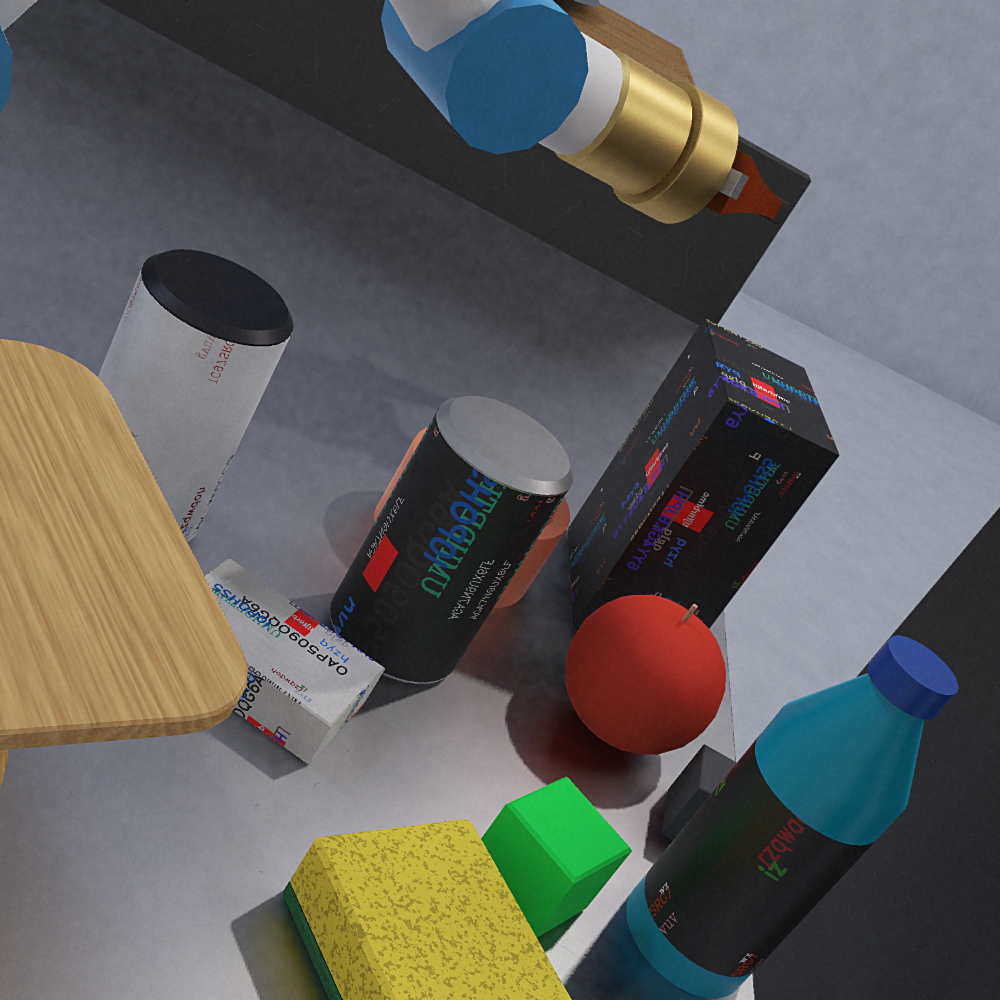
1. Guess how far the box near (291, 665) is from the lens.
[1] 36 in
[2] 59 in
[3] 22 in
3
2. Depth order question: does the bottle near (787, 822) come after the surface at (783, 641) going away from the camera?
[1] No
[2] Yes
1
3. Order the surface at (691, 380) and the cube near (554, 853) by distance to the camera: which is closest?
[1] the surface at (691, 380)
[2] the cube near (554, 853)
2
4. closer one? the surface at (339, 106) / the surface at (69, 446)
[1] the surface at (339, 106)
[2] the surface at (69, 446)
2
